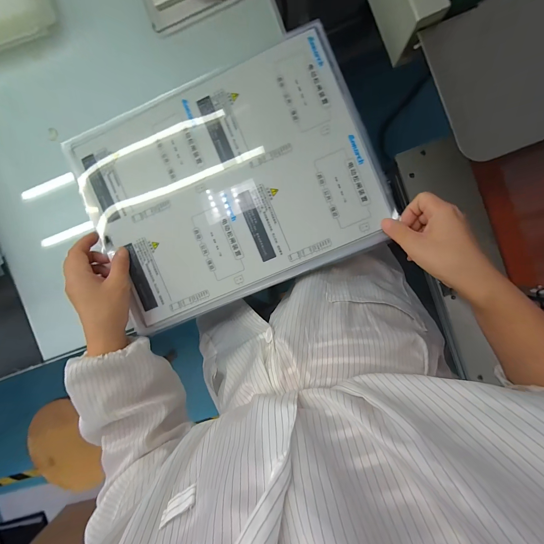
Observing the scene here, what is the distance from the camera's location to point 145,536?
0.602ft

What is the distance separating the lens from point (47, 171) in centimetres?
57.5

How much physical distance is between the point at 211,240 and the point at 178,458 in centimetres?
24.3

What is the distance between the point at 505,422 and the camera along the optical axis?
144 mm

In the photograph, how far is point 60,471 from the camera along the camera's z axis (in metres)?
0.86

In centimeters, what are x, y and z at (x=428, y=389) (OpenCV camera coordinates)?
(10.7, 8.1, 17.6)

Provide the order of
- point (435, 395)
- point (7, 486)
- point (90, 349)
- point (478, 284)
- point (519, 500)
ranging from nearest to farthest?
point (519, 500)
point (435, 395)
point (478, 284)
point (90, 349)
point (7, 486)

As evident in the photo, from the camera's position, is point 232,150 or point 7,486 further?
point 7,486

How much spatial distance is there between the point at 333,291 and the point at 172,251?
0.752 ft

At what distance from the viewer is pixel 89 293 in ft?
0.98

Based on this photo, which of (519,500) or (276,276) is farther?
(276,276)

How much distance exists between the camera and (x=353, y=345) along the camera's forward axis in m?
0.27

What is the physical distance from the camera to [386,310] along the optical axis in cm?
32.9

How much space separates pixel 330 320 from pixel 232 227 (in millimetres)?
176

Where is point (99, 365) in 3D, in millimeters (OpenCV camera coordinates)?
(-188, 102, 280)

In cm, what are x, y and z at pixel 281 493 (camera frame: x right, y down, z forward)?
(0.6, 12.4, 14.4)

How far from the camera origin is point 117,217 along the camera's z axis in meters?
0.36

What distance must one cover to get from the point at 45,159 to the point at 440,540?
82.0 cm

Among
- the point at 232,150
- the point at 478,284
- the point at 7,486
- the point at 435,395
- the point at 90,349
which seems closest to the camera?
the point at 435,395

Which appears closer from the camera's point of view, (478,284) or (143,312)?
(478,284)

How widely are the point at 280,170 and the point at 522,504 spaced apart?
1.131ft

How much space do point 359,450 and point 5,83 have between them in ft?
2.54

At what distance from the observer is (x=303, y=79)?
0.33 meters
